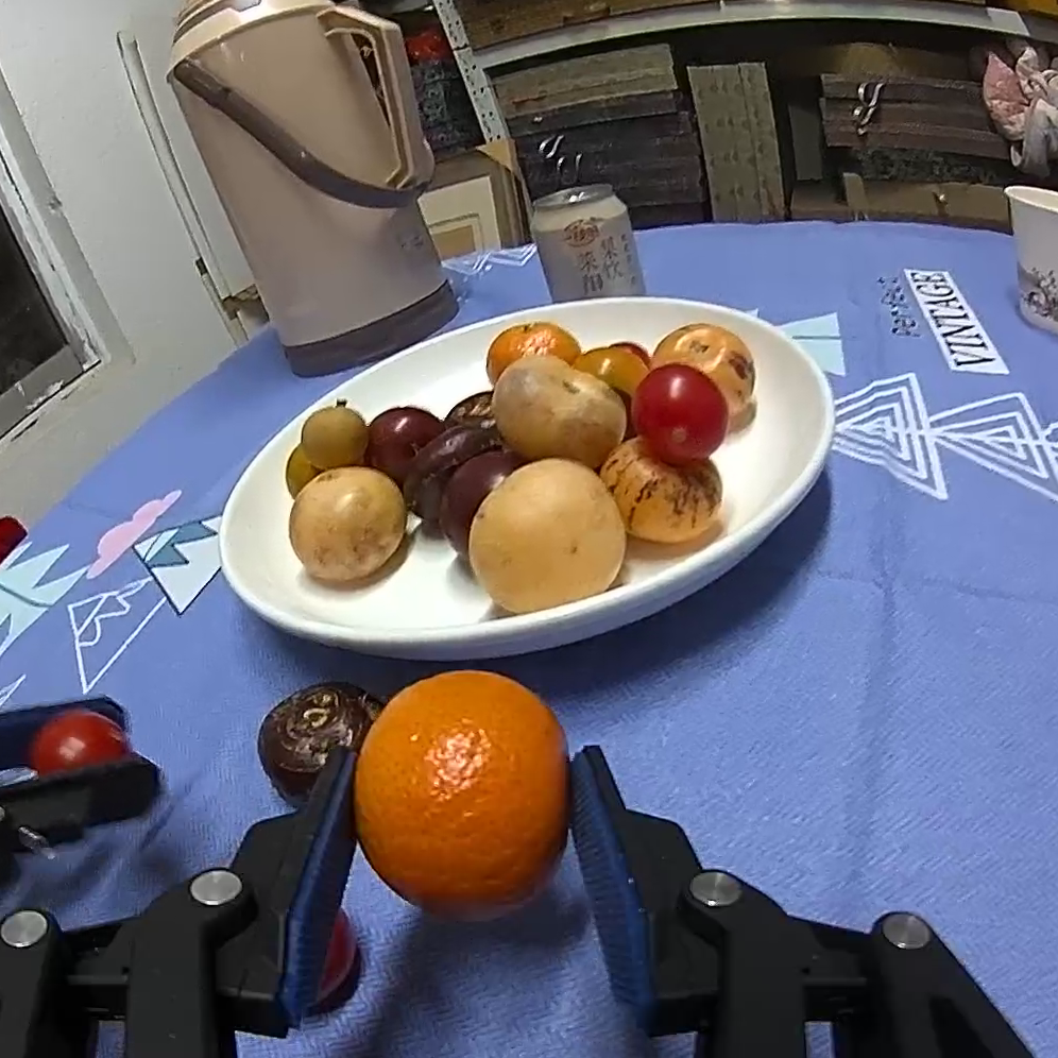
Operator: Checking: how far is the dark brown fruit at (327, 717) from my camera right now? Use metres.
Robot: Approximately 0.183 metres.
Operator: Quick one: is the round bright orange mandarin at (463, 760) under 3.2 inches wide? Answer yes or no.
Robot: yes
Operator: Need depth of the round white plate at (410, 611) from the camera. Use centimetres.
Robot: The camera is 22.8 centimetres from the round white plate at (410, 611).
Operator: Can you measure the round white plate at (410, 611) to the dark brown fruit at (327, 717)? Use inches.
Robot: My estimate is 2.3 inches.
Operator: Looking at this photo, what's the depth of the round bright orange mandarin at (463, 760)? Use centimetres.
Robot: I'd say 10.1 centimetres.
